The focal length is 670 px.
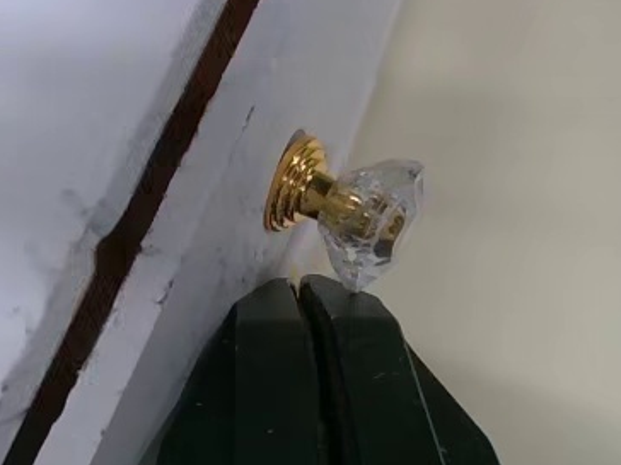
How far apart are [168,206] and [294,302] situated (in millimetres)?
29

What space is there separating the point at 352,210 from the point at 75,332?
35 mm

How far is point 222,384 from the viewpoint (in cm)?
7.0

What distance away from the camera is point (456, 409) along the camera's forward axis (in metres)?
0.068

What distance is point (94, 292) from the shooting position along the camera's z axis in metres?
0.059

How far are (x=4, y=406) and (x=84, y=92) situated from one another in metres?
0.029

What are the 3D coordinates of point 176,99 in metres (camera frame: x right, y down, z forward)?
(-0.012, -0.012, 0.061)

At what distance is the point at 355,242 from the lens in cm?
8.0

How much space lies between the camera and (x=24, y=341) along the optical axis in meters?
0.056

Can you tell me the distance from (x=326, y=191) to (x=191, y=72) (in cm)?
2.6

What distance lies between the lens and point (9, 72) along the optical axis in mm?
64

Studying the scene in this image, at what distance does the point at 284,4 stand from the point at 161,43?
1.4 centimetres

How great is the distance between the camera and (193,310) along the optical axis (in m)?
0.069

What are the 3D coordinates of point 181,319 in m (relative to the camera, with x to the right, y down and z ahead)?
(-0.013, 0.009, 0.067)

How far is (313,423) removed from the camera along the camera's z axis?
0.063m

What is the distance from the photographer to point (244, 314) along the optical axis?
0.080 m

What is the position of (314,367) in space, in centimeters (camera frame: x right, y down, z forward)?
(0.0, 1.4, 7.1)
